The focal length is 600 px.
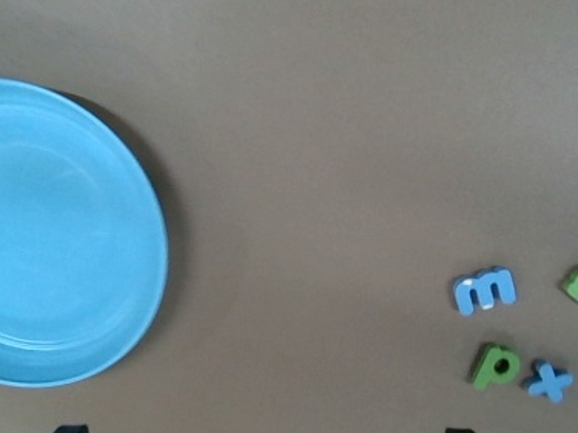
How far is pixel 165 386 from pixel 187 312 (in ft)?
0.194

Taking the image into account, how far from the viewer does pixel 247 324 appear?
400mm

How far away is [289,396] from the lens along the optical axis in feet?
1.349

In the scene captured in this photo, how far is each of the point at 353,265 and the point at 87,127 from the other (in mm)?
186

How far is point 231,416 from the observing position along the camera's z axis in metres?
0.418

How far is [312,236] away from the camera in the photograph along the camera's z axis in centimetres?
38.3

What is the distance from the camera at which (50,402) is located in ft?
1.399

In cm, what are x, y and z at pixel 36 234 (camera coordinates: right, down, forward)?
(-16.4, 1.2, 39.2)

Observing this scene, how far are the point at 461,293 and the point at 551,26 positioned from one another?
16.8 centimetres

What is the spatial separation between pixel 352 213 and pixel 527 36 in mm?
146

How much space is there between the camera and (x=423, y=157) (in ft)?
1.204

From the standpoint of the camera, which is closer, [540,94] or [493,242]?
[540,94]

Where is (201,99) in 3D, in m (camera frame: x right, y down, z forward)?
(-0.053, -0.071, 0.369)

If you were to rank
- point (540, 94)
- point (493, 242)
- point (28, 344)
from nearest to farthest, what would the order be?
point (540, 94)
point (493, 242)
point (28, 344)

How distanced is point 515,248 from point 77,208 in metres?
0.281

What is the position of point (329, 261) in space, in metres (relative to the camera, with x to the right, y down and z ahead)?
(0.026, 0.029, 0.386)

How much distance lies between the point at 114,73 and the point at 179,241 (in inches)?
4.37

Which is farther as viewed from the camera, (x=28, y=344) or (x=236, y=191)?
(x=28, y=344)

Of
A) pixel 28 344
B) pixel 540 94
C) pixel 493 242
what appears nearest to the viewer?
pixel 540 94

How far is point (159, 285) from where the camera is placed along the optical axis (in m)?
0.369

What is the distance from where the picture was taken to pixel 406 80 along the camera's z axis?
1.172 ft

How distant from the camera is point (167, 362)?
16.19 inches
